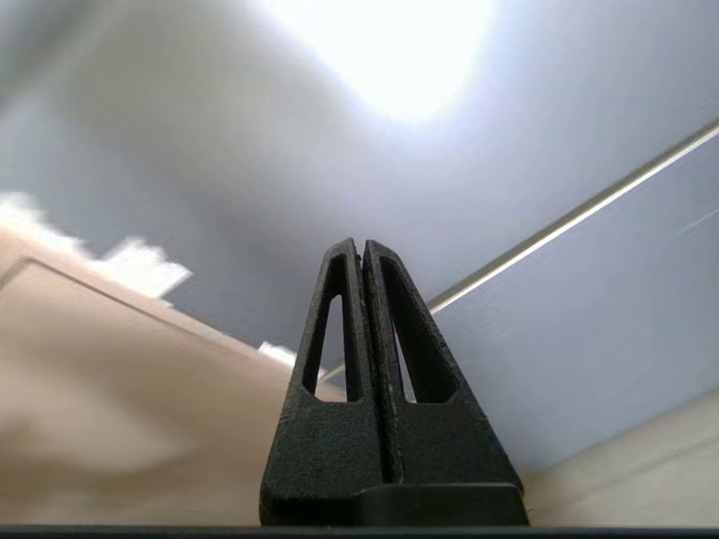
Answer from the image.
<question>So how far away from us is the surface at column 682, row 89 in this picture in mm? Number only.</question>
<answer>447</answer>
<question>what is distance of the surface at column 604, row 434 to the camera
(in mm) Number only.</question>
<answer>1027</answer>
<question>How long would a straight line from the surface at column 558, row 254 to the surface at column 604, row 434 be in mm? Number only.</question>
<answer>659</answer>
<question>How far is the surface at column 682, row 89 to the surface at column 484, row 275 in mm? Number only.</question>
<answer>245</answer>
<question>How far into the scene is the surface at column 558, row 254, counting from the camera in mm? Number only.</question>
<answer>552</answer>
<question>What distance separates the surface at column 484, row 275 from the camera in mm? Number only.</question>
<answer>551</answer>
